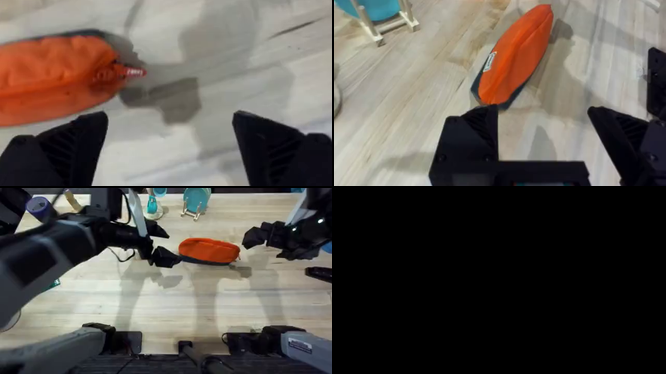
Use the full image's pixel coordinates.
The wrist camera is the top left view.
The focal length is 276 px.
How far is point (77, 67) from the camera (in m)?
0.233
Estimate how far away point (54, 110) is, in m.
0.252
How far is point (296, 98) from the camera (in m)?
0.314
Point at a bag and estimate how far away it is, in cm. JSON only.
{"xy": [14, 82], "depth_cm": 22.7}
